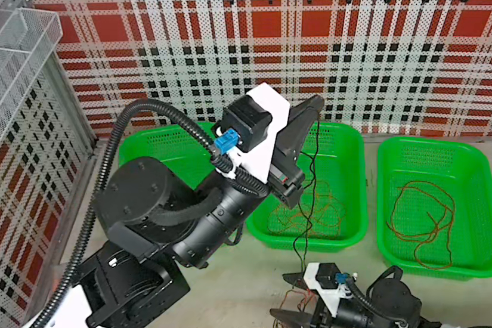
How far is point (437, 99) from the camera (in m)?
1.19
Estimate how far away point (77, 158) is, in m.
1.24
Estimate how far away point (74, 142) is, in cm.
121.6
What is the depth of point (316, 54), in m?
1.08
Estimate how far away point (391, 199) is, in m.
1.11
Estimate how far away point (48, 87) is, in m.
1.08
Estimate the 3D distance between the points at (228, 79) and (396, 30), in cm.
43.3
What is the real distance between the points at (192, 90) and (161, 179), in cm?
87.4
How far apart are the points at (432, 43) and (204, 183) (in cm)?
84.8
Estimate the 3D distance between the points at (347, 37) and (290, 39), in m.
0.14
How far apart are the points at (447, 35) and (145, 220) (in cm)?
94.2
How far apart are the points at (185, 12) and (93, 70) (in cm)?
29.7
